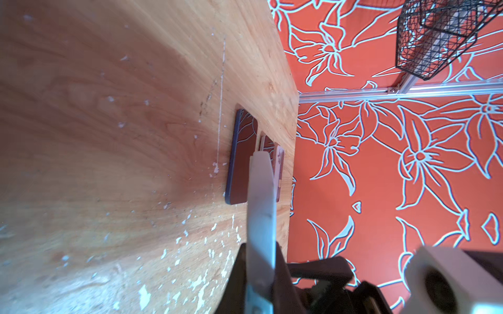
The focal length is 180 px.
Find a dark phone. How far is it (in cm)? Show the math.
Position in the image: (245, 124)
Opposite edges: (235, 203), (248, 112)
Span in the image = √((248 - 235)² + (203 - 112)²) = 92 px
True span ≈ 14.6 cm
Distance from the camera = focal length · true span / span in the image = 180 · 14.6 / 92 = 28.6 cm
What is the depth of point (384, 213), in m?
0.666
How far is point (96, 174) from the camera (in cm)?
12.1
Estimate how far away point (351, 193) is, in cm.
71.8
